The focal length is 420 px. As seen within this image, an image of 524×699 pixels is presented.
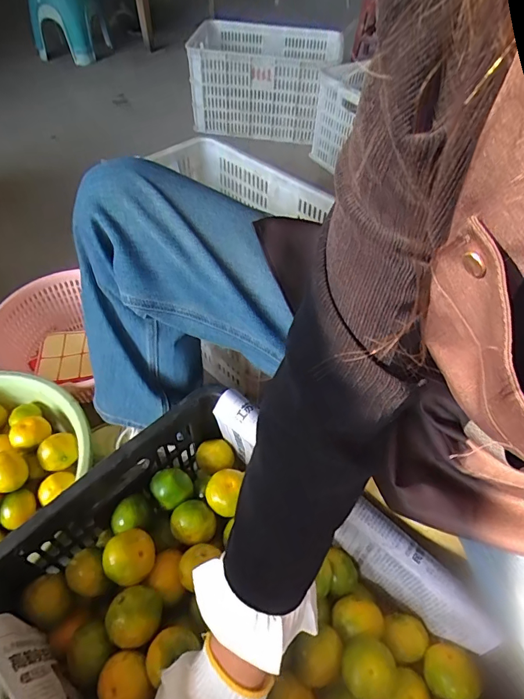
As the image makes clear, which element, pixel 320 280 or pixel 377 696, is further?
pixel 377 696

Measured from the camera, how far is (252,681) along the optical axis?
13.62 inches

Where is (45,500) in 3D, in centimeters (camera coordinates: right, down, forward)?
(-33.3, 23.2, 64.1)

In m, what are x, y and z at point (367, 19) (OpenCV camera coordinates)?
(0.486, -1.519, 1.923)

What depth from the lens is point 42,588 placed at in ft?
1.547

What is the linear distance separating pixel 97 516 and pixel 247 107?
1412mm

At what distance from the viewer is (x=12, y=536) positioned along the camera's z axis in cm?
42.7

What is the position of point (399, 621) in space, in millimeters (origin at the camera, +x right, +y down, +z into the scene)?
(159, 314, 481)

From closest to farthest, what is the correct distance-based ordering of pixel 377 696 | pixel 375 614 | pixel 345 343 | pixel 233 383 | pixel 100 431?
pixel 345 343 → pixel 377 696 → pixel 375 614 → pixel 100 431 → pixel 233 383

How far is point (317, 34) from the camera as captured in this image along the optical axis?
1.524m

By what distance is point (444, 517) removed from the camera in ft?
1.150

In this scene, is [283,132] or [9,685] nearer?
[9,685]

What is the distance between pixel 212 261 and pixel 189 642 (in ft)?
1.267

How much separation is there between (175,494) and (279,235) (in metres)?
0.344

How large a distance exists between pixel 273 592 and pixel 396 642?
24.7 centimetres

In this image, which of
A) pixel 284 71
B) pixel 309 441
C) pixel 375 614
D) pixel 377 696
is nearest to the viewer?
pixel 309 441

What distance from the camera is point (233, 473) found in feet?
1.747

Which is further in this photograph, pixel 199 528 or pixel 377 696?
pixel 199 528

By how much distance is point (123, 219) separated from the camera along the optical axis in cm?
41.9

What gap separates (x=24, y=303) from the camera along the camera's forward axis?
0.879m

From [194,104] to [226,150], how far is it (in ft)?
2.099

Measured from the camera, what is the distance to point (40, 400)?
2.412 feet

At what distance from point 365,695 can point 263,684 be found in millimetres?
140
